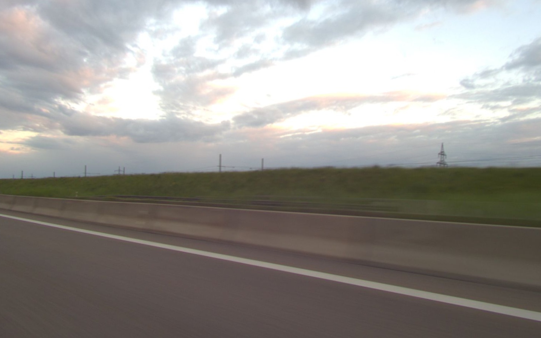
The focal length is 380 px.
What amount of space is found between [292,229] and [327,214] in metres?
0.81

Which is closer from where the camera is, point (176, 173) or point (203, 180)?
point (203, 180)

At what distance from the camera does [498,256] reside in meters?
5.46

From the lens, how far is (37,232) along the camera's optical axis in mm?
11690

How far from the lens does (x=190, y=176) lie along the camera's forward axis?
5142 centimetres

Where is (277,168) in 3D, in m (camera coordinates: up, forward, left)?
(0.02, 42.45, -0.80)

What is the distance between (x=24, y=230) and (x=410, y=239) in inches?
477

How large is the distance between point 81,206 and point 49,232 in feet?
10.7

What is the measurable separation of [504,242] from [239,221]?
213 inches

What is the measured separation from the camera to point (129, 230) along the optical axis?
11792mm

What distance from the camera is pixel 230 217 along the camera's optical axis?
9.20 meters

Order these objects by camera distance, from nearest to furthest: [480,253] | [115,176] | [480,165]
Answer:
[480,253], [480,165], [115,176]

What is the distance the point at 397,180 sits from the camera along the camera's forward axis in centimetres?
3093

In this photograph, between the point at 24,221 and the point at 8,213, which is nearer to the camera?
the point at 24,221

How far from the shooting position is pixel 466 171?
28.6 metres

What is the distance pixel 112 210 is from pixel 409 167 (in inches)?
1057

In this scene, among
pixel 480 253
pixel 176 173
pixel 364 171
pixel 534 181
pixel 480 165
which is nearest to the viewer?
pixel 480 253

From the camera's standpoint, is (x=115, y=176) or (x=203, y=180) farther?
(x=115, y=176)

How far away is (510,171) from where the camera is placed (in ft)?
87.5

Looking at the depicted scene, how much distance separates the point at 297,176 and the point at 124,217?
27.7 metres

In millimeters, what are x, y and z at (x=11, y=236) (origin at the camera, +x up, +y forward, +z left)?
(-1932, 10976, 7696)

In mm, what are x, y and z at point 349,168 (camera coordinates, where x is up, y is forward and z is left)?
(77, 37161, -7791)

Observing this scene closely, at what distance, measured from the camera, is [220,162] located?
244 feet
